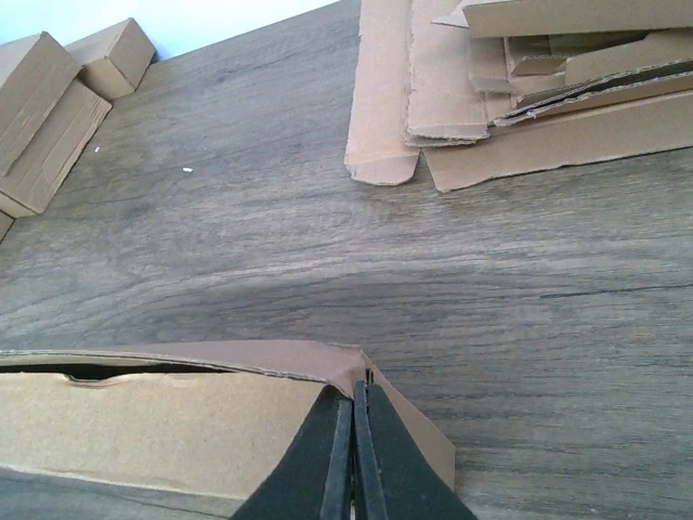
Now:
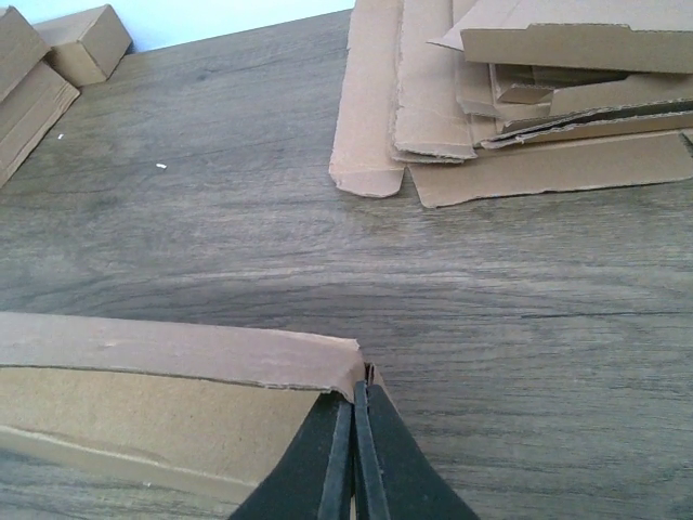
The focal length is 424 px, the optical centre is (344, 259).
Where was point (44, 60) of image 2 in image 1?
[77, 78]
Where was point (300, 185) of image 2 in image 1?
[318, 178]
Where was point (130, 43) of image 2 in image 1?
[154, 53]
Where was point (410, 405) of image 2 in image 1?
[430, 390]
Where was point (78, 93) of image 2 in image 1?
[110, 106]
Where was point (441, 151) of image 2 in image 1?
[452, 133]
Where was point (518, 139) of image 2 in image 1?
[529, 114]
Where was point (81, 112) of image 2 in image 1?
[114, 124]
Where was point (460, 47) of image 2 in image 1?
[465, 24]
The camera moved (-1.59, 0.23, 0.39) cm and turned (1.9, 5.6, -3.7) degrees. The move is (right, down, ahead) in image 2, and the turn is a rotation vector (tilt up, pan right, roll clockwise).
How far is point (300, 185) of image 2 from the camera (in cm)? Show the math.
Same point in image 1: (318, 178)
Lens distortion: small
With the camera's turn undone = (318, 178) rotated by (-1.9, -5.6, 3.7) degrees = (281, 189)
Disparity in x = 281 - 300 = -19 px
Pixels from centre = 281 - 344 = -63 px
Depth = (focal length * move right - pixels from centre * move ahead) / disparity = (424 * (-1.59) - (-63) * 0.39) / (-19) = (-674.16 - (-24.57)) / (-19) = -649.59 / (-19) = 34.2 cm
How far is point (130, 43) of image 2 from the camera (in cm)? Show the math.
Same point in image 1: (154, 53)
Lens distortion: small
With the camera's turn undone = (154, 53) rotated by (-1.9, -5.6, 3.7) degrees = (120, 47)
Disparity in x = 120 - 130 = -10 px
Pixels from centre = 120 - 344 = -224 px
Depth = (focal length * move right - pixels from centre * move ahead) / disparity = (424 * (-1.59) - (-224) * 0.39) / (-10) = (-674.16 - (-87.36)) / (-10) = -586.8 / (-10) = 58.7 cm
